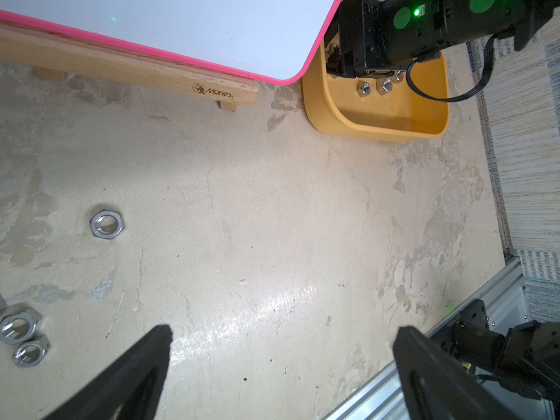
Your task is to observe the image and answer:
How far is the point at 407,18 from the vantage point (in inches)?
7.87

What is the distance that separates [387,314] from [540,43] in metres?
0.595

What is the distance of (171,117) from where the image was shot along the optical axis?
248 millimetres

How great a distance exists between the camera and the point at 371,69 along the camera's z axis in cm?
23.0

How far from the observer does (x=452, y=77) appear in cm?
48.0

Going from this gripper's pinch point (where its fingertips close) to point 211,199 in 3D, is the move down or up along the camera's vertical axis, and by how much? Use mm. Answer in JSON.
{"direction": "up", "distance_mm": 59}

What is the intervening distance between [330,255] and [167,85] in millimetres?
262

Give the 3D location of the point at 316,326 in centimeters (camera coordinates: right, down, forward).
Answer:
(4.9, 14.4, 31.5)

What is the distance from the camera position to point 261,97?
291 mm

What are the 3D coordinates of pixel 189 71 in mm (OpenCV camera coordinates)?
(-76, -110, 197)

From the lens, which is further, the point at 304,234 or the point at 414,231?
the point at 414,231

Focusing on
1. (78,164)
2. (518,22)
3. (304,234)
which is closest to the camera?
(518,22)

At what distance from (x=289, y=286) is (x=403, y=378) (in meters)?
0.219

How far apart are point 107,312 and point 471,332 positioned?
0.546 meters

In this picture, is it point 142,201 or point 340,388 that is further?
point 340,388

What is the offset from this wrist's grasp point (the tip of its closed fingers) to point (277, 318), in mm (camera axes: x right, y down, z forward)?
(-6, 76, 195)

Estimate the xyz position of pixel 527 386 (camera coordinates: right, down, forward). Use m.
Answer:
(0.358, 0.239, 0.335)

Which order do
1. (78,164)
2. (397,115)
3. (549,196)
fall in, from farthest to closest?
(549,196), (397,115), (78,164)

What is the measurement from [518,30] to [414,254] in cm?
31.8

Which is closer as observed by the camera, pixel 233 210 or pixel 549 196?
pixel 233 210

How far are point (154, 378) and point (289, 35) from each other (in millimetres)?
236

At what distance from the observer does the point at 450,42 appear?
18.9 centimetres

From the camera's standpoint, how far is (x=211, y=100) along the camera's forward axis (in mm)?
265

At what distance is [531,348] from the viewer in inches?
13.13

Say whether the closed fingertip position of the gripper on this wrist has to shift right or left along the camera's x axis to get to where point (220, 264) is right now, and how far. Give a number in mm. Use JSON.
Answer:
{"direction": "left", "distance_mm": 69}

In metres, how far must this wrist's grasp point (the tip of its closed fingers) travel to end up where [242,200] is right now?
0.196

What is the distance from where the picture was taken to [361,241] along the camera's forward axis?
354mm
